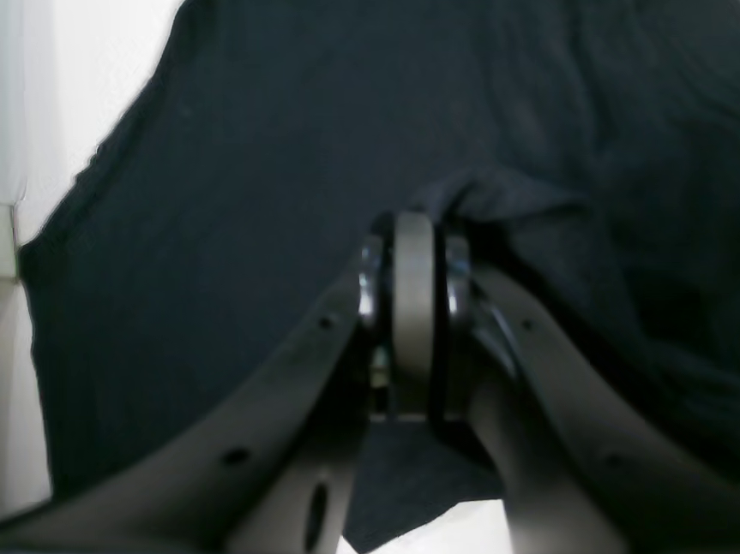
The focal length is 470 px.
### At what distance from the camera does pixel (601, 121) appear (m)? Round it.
0.16 m

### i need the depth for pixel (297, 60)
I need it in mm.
278 mm

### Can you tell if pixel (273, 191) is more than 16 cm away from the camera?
yes

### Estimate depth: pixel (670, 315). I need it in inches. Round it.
5 in

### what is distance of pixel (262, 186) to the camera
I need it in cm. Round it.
29 cm

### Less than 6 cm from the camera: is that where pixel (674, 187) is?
no

